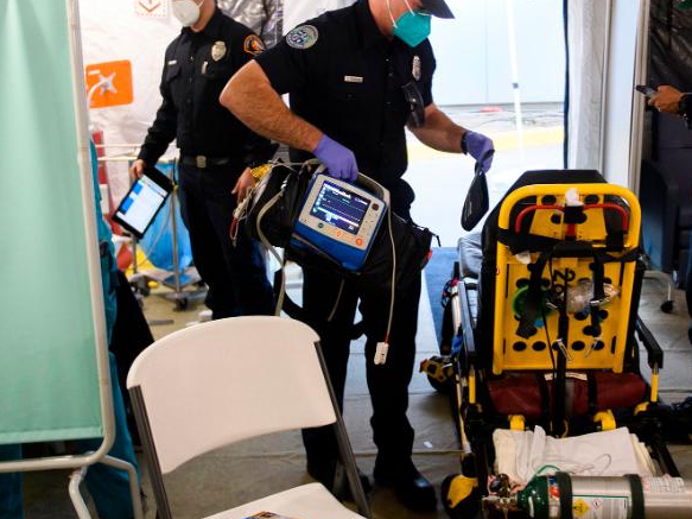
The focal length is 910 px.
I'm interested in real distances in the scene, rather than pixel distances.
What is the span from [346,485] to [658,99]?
183 cm

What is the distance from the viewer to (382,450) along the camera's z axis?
2.92 metres

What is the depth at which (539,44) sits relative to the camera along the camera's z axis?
11167 mm

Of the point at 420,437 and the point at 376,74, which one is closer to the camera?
the point at 376,74

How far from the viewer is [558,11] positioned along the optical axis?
5.83 meters

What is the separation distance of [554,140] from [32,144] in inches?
436

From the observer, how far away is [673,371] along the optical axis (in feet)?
12.8

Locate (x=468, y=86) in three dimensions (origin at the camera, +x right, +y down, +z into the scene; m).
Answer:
(1.58, -2.23, 11.53)

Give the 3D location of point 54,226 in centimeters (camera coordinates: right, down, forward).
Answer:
(-65, -8, 208)

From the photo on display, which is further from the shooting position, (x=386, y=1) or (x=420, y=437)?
(x=420, y=437)

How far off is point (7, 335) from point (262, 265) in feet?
5.67

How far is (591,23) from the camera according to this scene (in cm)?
555

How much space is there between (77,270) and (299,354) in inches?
21.1

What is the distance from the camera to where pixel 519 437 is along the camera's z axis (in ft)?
7.85

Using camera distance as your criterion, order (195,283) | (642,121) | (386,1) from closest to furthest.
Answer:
1. (386,1)
2. (642,121)
3. (195,283)

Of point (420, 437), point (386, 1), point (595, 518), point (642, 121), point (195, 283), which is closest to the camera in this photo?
point (595, 518)

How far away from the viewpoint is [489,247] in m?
2.58

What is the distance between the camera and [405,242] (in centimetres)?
257

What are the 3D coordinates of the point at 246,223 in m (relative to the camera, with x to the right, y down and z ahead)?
(-0.27, -0.10, 2.55)

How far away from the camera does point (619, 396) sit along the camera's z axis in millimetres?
2566

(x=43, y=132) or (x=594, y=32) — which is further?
(x=594, y=32)

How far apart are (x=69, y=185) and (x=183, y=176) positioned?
1.80 m

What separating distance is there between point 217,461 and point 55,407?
1138 millimetres
